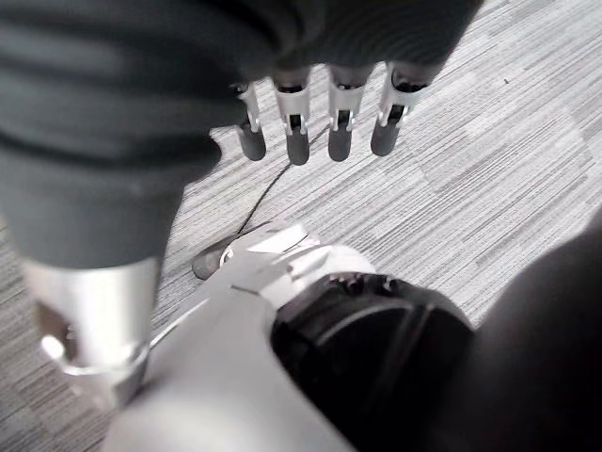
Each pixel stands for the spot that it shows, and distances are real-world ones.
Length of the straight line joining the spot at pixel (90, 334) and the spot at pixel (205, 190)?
Straight line: 51.5 centimetres.

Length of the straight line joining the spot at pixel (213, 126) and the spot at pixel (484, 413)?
Straight line: 9.0 centimetres.

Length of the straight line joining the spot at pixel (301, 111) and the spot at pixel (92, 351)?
Straight line: 13.6 centimetres.

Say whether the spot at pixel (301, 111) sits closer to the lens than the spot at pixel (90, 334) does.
no

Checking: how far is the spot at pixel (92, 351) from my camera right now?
About 6.7 centimetres from the camera.

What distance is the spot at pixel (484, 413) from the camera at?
Looks like 7.0 centimetres.

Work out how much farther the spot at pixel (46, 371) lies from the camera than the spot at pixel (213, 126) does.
43.5 centimetres, approximately.

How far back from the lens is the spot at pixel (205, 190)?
About 55.6 centimetres from the camera.

